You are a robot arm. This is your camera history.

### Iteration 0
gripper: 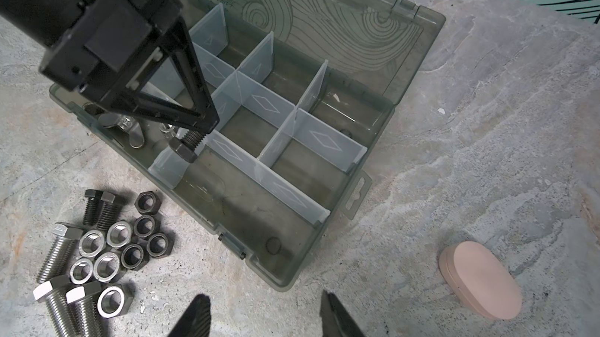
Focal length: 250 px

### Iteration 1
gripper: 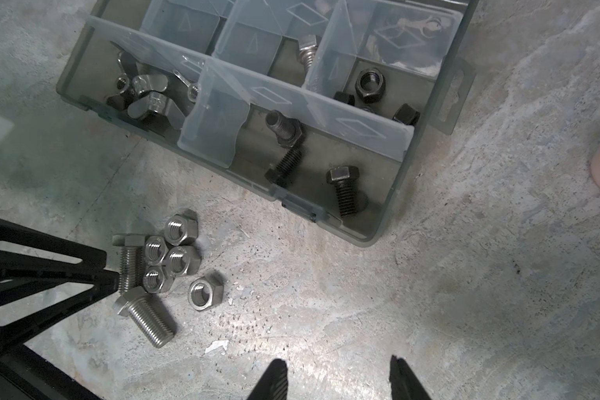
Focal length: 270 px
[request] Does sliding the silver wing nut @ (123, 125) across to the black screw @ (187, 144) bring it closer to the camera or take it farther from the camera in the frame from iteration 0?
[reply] closer
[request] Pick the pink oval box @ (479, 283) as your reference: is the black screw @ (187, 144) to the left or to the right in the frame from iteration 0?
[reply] left
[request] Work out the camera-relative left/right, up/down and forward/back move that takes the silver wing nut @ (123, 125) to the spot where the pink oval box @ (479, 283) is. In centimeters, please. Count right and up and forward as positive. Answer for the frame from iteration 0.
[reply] 33.0, -13.1, -7.0
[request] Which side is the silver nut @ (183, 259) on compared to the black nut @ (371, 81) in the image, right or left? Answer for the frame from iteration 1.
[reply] left
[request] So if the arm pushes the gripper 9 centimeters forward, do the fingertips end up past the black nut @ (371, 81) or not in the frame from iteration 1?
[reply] No
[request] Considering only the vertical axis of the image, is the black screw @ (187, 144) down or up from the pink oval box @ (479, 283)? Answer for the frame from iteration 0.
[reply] up
